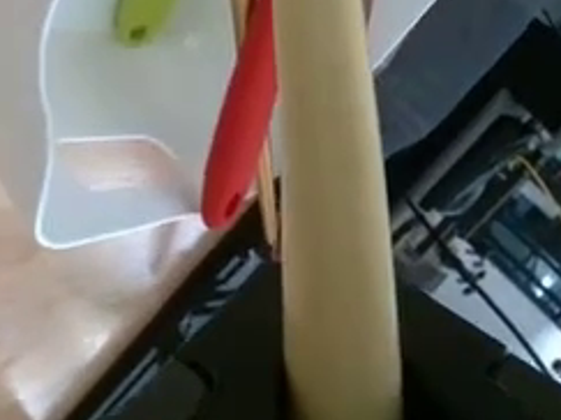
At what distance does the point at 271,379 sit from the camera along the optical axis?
2.82 inches

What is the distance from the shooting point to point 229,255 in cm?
67.7

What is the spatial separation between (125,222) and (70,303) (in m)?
0.315

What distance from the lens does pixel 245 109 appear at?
0.215m

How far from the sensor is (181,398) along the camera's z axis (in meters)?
0.067

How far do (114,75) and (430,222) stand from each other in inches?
30.50

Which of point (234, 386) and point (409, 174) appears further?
point (409, 174)

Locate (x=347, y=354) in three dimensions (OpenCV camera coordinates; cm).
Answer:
(0.6, 1.4, 7.4)

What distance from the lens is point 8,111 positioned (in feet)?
0.495

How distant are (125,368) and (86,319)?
18.2cm

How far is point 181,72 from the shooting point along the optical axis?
26.4cm

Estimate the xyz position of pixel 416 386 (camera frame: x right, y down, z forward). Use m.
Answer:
(0.013, 0.017, 0.074)

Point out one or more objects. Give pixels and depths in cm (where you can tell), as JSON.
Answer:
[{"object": "red spatula", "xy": [250, 111], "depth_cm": 21.6}, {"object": "cream-handled knife", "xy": [322, 215]}]

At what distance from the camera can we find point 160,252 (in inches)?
21.67

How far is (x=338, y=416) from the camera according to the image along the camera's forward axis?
7.4cm

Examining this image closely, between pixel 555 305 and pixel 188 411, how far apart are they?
3.906m

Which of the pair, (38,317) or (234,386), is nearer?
(234,386)
